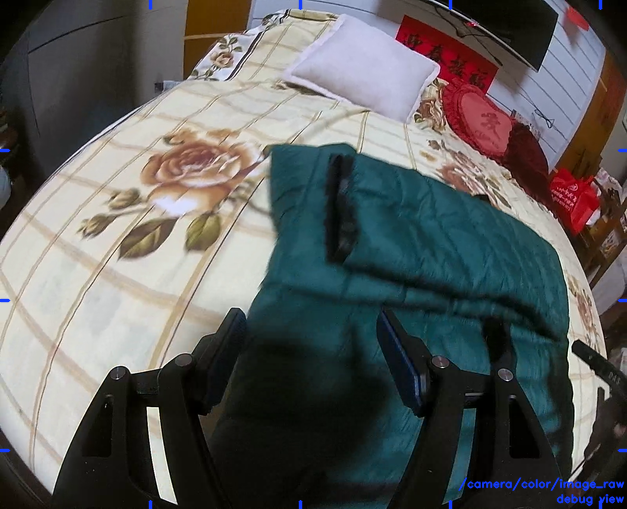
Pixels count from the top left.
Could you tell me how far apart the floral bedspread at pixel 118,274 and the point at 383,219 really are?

roughly 23.0 centimeters

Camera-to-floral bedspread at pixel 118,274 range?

It's about 16.9 centimeters away.

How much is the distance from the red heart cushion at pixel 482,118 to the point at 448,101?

~17.2 centimeters

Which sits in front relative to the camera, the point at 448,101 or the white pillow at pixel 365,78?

The nearer one is the white pillow at pixel 365,78.

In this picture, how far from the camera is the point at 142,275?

17.5 centimeters or so.

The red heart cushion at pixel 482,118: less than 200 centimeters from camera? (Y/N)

Y

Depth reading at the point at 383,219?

The camera is 16.0 centimeters from the point at 383,219.

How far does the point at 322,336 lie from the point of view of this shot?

The point at 322,336 sits about 15.3 centimeters away.

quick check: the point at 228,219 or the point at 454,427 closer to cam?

The point at 454,427 is closer.

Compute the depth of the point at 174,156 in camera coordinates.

The camera is 27.9 centimeters from the point at 174,156.

